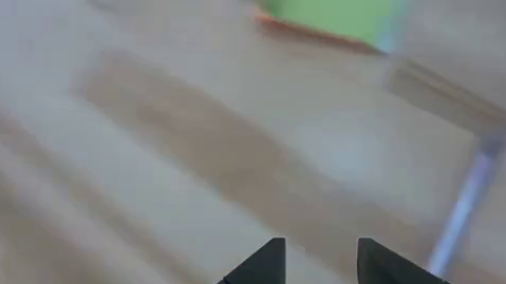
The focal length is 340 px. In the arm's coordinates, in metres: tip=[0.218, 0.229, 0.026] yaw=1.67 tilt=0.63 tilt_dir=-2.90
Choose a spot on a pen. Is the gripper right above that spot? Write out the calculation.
Pen: at (462, 205)
Where the gripper would land: (323, 257)
Error right in the image ≈ 0.064 m
Error up in the image ≈ 0.023 m
Image right, in the arm's axes = (cos(yaw), sin(yaw)) = (cos(1.67), sin(1.67)) = (-0.099, 0.995)
Image up, in the arm's axes = (-sin(yaw), cos(yaw)) = (-0.995, -0.099)
Move = error right · image right + error up · image up = 0.064 · (-0.099, 0.995) + 0.023 · (-0.995, -0.099) = (-0.029, 0.061) m
New position = tip + move = (0.218, 0.229) + (-0.029, 0.061) = (0.189, 0.290) m
Length of the move = √((-0.029)² + 0.061²) = 0.068 m
Lined up (within 0.02 m)? 0.068 ≥ 0.02, so no
